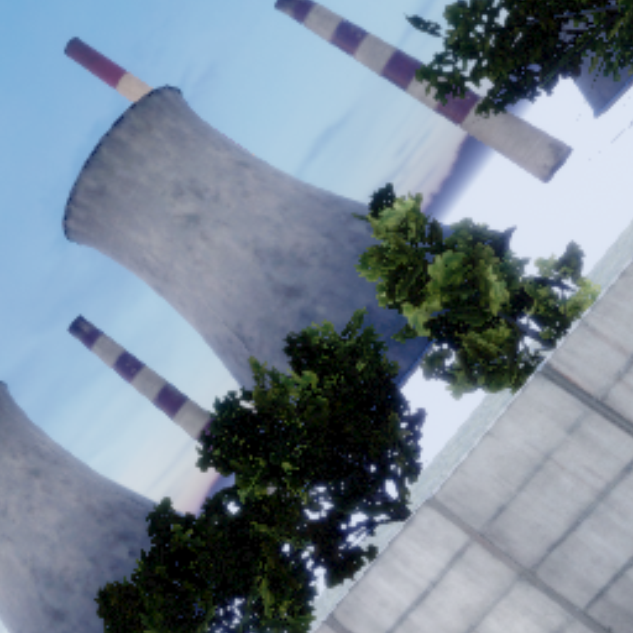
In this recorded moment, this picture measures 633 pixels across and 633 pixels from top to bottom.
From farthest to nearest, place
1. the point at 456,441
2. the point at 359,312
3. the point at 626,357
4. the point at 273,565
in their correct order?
the point at 456,441
the point at 359,312
the point at 273,565
the point at 626,357

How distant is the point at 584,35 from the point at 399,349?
66021mm

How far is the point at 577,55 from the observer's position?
56.6 ft

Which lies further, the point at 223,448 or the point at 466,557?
the point at 223,448

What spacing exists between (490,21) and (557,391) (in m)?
8.07

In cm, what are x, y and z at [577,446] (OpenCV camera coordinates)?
(388, 199, 1389)

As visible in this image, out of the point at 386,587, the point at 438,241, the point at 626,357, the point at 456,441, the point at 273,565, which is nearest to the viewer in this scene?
the point at 626,357

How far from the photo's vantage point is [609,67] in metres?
18.2

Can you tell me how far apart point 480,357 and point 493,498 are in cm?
504

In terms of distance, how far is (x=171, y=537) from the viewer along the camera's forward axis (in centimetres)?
2041

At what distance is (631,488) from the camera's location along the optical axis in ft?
45.6

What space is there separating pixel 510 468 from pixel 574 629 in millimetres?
2759

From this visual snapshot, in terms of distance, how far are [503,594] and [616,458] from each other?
293cm

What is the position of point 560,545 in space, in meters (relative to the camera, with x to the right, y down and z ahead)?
(3.65, 3.61, 14.14)

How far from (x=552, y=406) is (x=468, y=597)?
3.57m

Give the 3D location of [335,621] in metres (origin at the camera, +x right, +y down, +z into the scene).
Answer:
(0.14, 5.39, 14.86)

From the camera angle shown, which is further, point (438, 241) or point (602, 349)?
point (438, 241)

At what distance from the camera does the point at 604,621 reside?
1423 centimetres

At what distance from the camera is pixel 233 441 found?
18830mm

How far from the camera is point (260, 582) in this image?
19.0 m

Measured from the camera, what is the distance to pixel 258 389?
19.4 metres

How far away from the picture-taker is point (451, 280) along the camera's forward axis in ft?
61.0

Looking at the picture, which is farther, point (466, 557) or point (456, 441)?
point (456, 441)
